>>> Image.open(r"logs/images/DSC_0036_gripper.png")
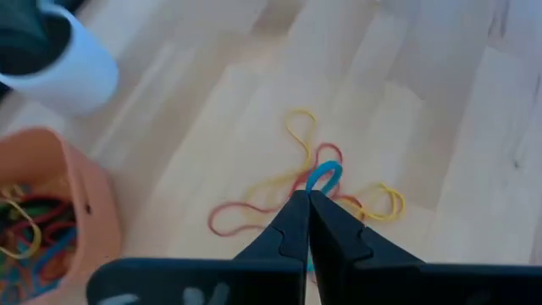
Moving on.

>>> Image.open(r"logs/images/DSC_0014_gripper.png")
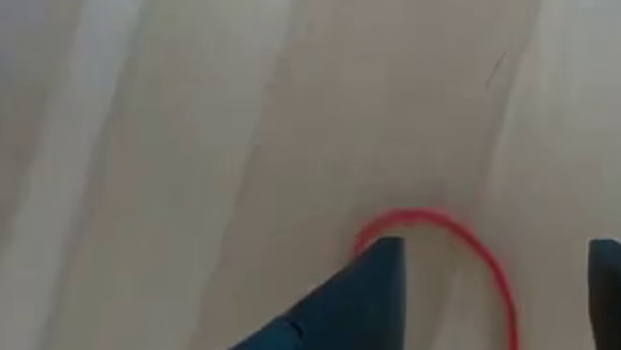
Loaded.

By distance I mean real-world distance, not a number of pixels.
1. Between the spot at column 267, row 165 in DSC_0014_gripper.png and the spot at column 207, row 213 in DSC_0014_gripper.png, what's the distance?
0.016 metres.
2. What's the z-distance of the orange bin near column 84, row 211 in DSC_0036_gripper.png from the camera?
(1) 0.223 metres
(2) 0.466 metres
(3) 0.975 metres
(1) 0.223 metres
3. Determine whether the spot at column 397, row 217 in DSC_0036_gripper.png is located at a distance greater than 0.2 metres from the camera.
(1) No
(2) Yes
(2) Yes
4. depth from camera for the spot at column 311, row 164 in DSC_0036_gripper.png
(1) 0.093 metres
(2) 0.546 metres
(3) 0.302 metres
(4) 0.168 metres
(3) 0.302 metres
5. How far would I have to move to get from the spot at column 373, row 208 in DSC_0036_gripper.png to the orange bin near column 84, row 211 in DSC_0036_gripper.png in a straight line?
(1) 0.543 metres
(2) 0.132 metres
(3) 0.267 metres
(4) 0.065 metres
(3) 0.267 metres
